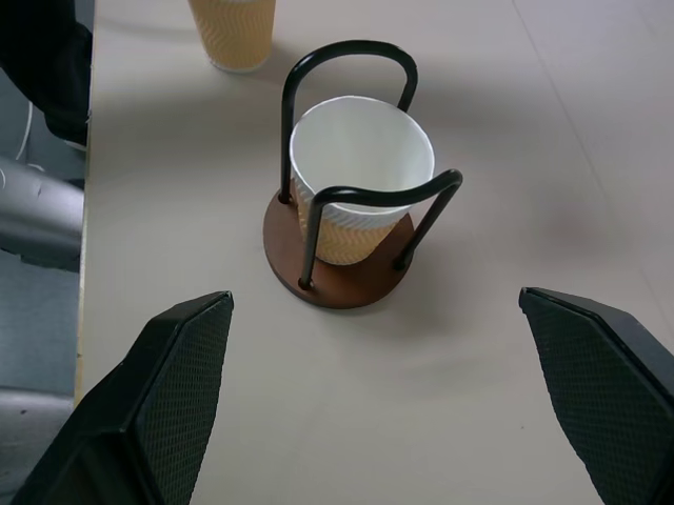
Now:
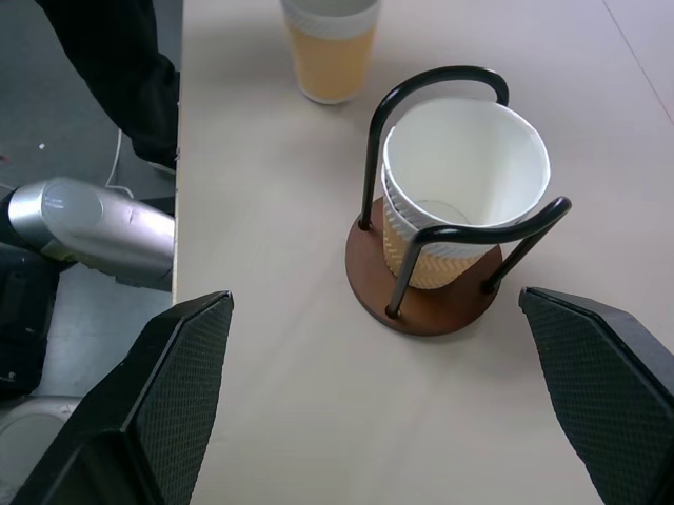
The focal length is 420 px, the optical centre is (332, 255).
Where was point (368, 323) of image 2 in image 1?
[283, 296]
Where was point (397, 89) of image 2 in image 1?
[309, 56]
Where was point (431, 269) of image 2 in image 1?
[343, 244]
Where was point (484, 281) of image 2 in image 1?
[396, 258]
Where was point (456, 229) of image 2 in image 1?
[355, 191]
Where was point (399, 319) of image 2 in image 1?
[312, 291]
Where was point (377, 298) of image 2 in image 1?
[292, 270]
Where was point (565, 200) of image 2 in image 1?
[456, 171]
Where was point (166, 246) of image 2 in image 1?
[76, 222]
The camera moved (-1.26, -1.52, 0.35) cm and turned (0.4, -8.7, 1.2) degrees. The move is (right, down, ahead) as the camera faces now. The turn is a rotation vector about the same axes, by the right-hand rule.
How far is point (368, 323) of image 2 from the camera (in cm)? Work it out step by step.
Match in image 1: (283, 296)
Lens distortion: small
Without the rotation = (283, 296) rotated by (-0.4, 8.7, -1.2) degrees = (348, 299)
Parallax in y = 299 - 323 = -24 px
Pixels from centre = 299 - 255 = 44 px
Depth = (focal length · move down - pixels from centre · move ahead) / parallax = (420 · (-1.52) - 44 · 0.35) / (-24) = (-638.4 - 15.4) / (-24) = -653.8 / (-24) = 27.2 cm
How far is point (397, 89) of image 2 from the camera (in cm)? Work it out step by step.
Match in image 1: (309, 56)
Lens distortion: small
Without the rotation = (309, 56) rotated by (-0.4, 8.7, -1.2) degrees = (369, 59)
Parallax in y = 59 - 89 = -30 px
Pixels from centre = 59 - 255 = -196 px
Depth = (focal length · move down - pixels from centre · move ahead) / parallax = (420 · (-1.52) - (-196) · 0.35) / (-30) = (-638.4 - (-68.6)) / (-30) = -569.8 / (-30) = 19.0 cm
